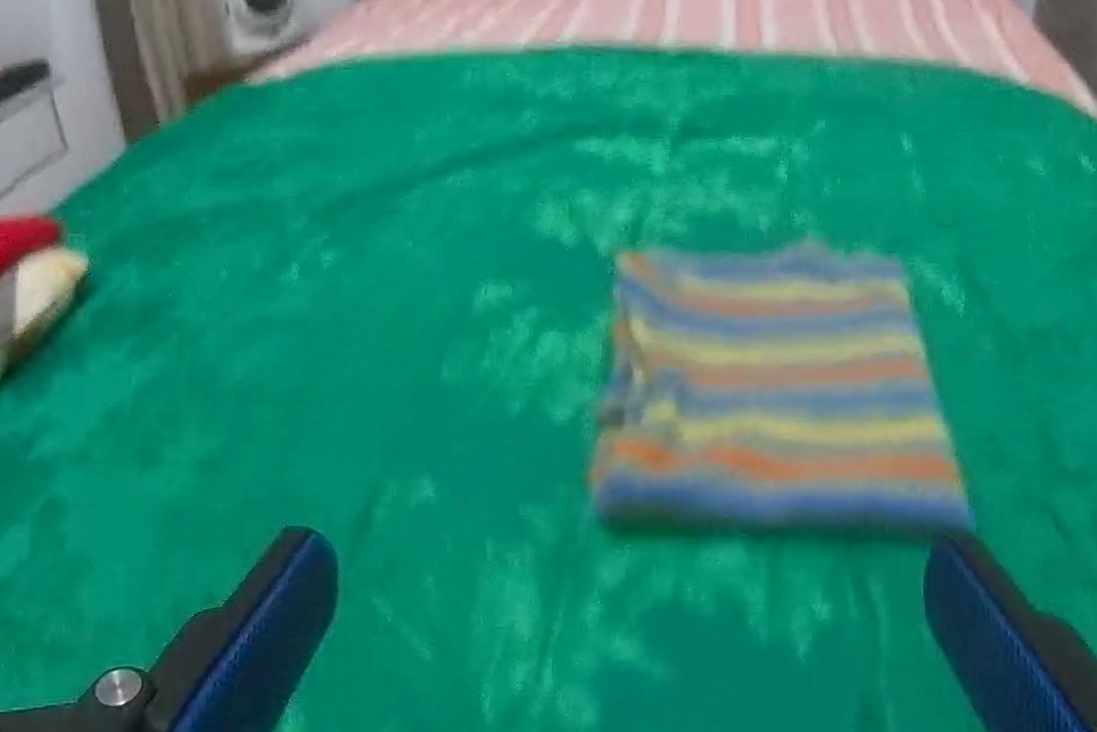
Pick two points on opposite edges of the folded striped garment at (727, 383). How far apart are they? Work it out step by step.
True size ~ 20.4 cm
Edges: (608, 380), (935, 389)
Size in the image = sqrt((935 - 608)**2 + (389 - 380)**2) = 327 px
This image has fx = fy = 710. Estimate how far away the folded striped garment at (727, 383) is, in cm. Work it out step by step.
Distance from the camera = focal length * true size / size in the image = 710 * 20.4 / 327 = 44.3 cm
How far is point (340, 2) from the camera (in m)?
1.907
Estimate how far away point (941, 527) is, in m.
0.322
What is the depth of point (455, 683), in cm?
27.0
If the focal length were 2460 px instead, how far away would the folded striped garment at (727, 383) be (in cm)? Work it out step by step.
Distance from the camera = focal length * true size / size in the image = 2460 * 20.4 / 327 = 153.5 cm
